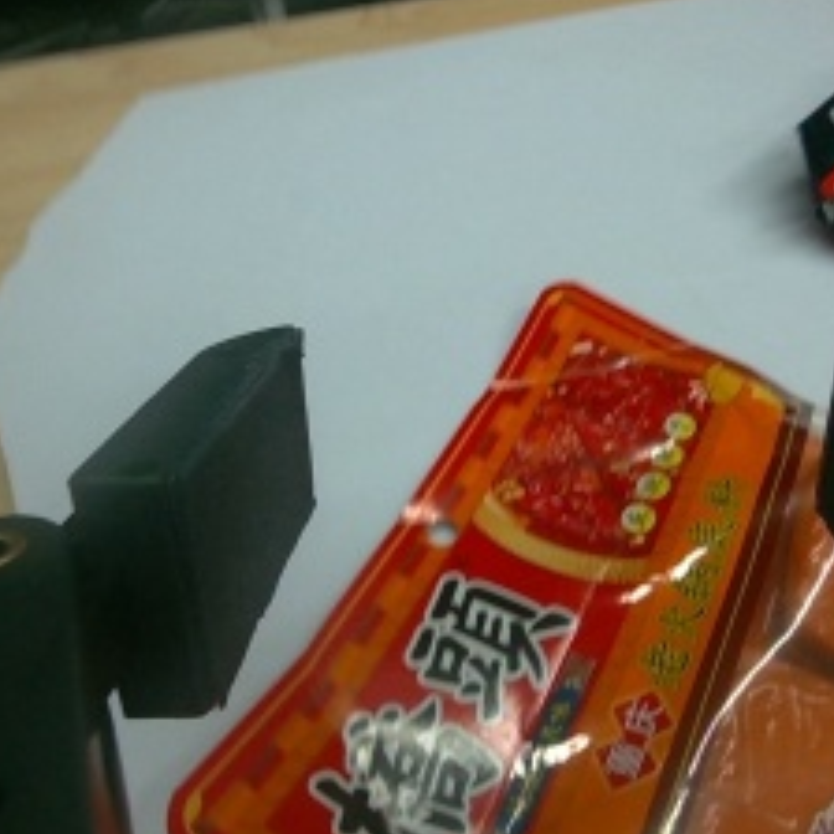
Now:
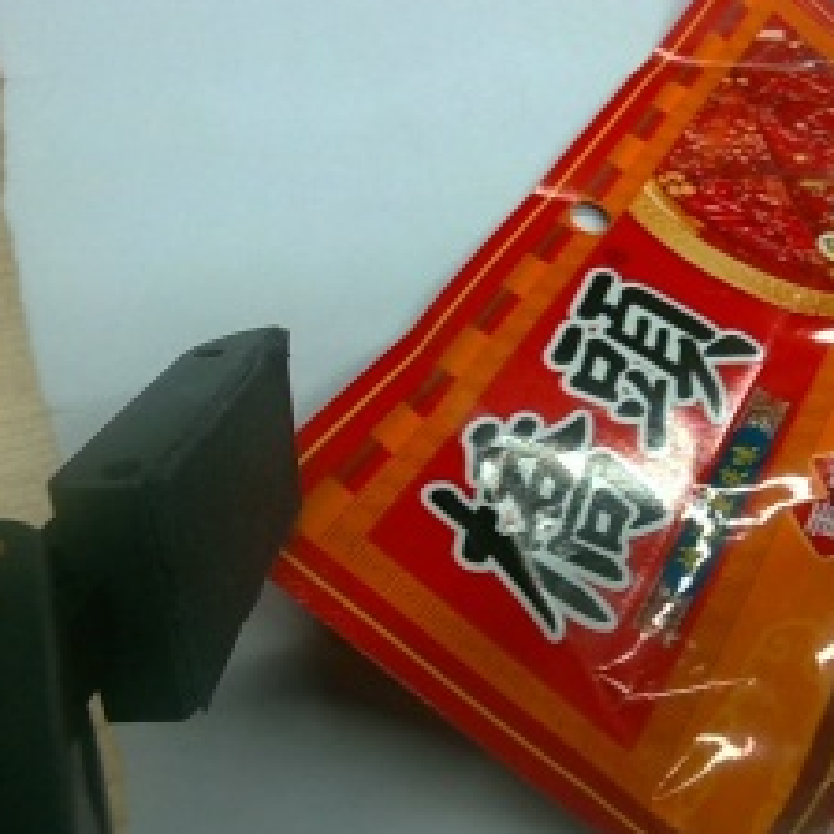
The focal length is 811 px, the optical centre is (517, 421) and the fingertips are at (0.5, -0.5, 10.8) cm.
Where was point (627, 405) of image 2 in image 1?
[468, 686]
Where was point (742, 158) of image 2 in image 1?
[562, 457]
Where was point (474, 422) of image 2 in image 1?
[351, 718]
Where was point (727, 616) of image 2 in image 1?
out of view
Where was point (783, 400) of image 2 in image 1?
[592, 658]
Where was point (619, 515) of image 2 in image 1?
[462, 779]
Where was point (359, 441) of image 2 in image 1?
[263, 748]
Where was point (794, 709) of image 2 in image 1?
out of view
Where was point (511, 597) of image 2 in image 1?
out of view
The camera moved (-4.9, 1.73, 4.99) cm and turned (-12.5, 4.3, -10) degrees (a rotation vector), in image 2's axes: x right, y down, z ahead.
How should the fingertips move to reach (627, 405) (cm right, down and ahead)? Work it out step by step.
Match in image 1: (468, 686)
Lens distortion: small
With the camera's turn undone = (468, 686) rotated by (12.5, -4.3, 10) degrees = (381, 486)
Disparity in x = 381 − 627 = -246 px
Pixels from centre = 381 − 517 = -136 px
Depth = (focal length × move right − pixels from centre × move ahead) / disparity = (811 × (-4.9) − (-136) × 4.99) / (-246) = (-3973.9 − (-678.64)) / (-246) = -3295.26 / (-246) = 13.4 cm
Right of the camera = (x − centre x) × depth / focal length = (627 − 517) × 13.4 / 811 = 1.8 cm
Down from the camera = (y − centre y) × depth / focal length = (405 − 421) × 13.4 / 811 = -0.3 cm
Offset = (right, down, depth) − fingertips = (1.8, -0.3, 13.4) − (0.5, -0.5, 10.8) = (1.3, 0.2, 2.6) cm
If I closed now, would that point be between the fingertips? no
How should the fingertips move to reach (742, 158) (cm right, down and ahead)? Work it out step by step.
Match in image 1: (562, 457)
Lens distortion: small
With the camera's turn undone = (562, 457) rotated by (12.5, -4.3, 10) degrees = (510, 282)
Disparity in x = 510 − 742 = -232 px
Pixels from centre = 510 − 517 = -7 px
Depth = (focal length × move right − pixels from centre × move ahead) / disparity = (811 × (-4.9) − (-7) × 4.99) / (-232) = (-3973.9 − (-34.93)) / (-232) = -3938.97 / (-232) = 17.0 cm
Right of the camera = (x − centre x) × depth / focal length = (742 − 517) × 17.0 / 811 = 4.7 cm
Down from the camera = (y − centre y) × depth / focal length = (158 − 421) × 17.0 / 811 = -5.5 cm
Offset = (right, down, depth) − fingertips = (4.7, -5.5, 17.0) − (0.5, -0.5, 10.8) = (4.2, -5.0, 6.2) cm
If I closed now, would that point be between the fingertips? no
